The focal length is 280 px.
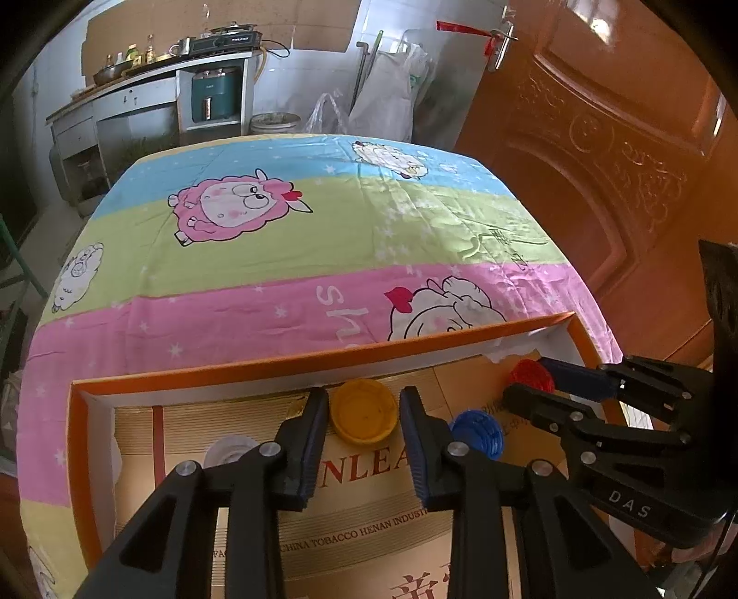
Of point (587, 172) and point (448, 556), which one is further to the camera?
point (587, 172)

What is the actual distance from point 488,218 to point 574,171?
1.293 ft

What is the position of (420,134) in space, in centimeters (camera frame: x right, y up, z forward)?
(26.5, 92.1, 114.9)

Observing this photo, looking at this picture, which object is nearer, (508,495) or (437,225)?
(508,495)

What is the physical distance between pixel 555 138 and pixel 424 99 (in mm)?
906

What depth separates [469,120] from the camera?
66.6 centimetres

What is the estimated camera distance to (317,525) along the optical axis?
0.094 m

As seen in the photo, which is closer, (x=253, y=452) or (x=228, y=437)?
(x=253, y=452)

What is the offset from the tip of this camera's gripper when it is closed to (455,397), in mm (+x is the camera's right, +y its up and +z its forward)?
(48, -6, 13)

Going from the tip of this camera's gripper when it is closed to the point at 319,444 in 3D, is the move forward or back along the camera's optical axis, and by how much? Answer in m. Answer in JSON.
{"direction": "back", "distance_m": 0.044}

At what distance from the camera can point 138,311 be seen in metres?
0.134

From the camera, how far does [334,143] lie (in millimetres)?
304

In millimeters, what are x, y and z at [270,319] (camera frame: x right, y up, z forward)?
(-53, 2, 152)

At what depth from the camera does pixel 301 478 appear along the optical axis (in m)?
0.066

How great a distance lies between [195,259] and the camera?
0.543ft

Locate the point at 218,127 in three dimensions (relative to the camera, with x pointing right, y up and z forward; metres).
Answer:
(-0.732, 0.965, 1.012)

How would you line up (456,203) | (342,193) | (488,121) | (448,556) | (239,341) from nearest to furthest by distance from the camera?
(448,556)
(239,341)
(342,193)
(456,203)
(488,121)

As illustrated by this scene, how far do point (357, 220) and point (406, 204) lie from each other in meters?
0.059

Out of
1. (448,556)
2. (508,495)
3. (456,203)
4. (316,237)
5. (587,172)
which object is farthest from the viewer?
(587,172)

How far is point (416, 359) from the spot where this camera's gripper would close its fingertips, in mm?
31

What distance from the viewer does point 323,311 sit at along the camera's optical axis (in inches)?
6.37

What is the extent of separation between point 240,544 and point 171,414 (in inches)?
3.75

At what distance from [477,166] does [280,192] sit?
1.057ft

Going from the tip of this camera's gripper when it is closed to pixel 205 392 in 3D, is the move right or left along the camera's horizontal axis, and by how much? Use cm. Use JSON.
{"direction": "left", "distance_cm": 7.0}

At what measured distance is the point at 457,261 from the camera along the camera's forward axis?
0.214 metres

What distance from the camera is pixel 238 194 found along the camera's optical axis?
0.215 metres
